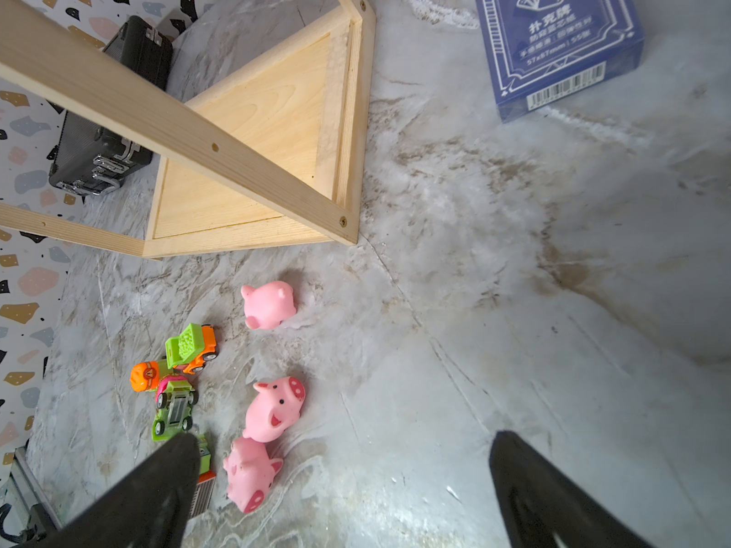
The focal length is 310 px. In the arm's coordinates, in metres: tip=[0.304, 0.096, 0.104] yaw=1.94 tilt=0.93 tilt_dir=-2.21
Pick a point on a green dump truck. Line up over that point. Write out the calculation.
Green dump truck: pixel (190, 349)
Going straight down, the gripper lands at: (445, 413)
Gap right in the picture: about -0.212 m
Gap up in the picture: about 0.034 m
Picture right, in the arm's axes = (cos(yaw), sin(yaw)) = (cos(1.94), sin(1.94)) = (-0.361, 0.933)
Picture up, in the arm's axes = (-sin(yaw), cos(yaw)) = (-0.933, -0.361)
Move = gap right * picture right + gap up * picture up = -0.212 * (-0.361, 0.933) + 0.034 * (-0.933, -0.361) = (0.045, -0.210) m
Target = tip + move = (0.304, 0.096) + (0.045, -0.210) = (0.349, -0.114) m
Length of the move = sqrt(0.045^2 + (-0.210)^2) = 0.215 m
Lined up before moving (within 0.02 m)? 0.215 >= 0.02, so no
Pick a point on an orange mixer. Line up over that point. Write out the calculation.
Orange mixer: pixel (145, 378)
Going straight down, the gripper lands at: (445, 413)
Gap right in the picture: about -0.275 m
Gap up in the picture: about 0.010 m
Picture right, in the arm's axes = (cos(yaw), sin(yaw)) = (cos(1.94), sin(1.94)) = (-0.361, 0.933)
Picture up, in the arm's axes = (-sin(yaw), cos(yaw)) = (-0.933, -0.361)
Move = gap right * picture right + gap up * picture up = -0.275 * (-0.361, 0.933) + 0.010 * (-0.933, -0.361) = (0.090, -0.260) m
Target = tip + move = (0.304, 0.096) + (0.090, -0.260) = (0.394, -0.164) m
Length of the move = sqrt(0.090^2 + (-0.260)^2) = 0.275 m
Lined up before moving (within 0.02 m)? 0.275 >= 0.02, so no
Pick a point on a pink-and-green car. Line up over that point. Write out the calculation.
Pink-and-green car: pixel (172, 409)
Going straight down, the gripper lands at: (445, 413)
Gap right in the picture: about -0.244 m
Gap up in the picture: about -0.015 m
Picture right, in the arm's axes = (cos(yaw), sin(yaw)) = (cos(1.94), sin(1.94)) = (-0.361, 0.933)
Picture up, in the arm's axes = (-sin(yaw), cos(yaw)) = (-0.933, -0.361)
Move = gap right * picture right + gap up * picture up = -0.244 * (-0.361, 0.933) + (-0.015) * (-0.933, -0.361) = (0.102, -0.222) m
Target = tip + move = (0.304, 0.096) + (0.102, -0.222) = (0.406, -0.126) m
Length of the move = sqrt(0.102^2 + (-0.222)^2) = 0.244 m
Lined up before moving (within 0.02 m)? 0.244 >= 0.02, so no
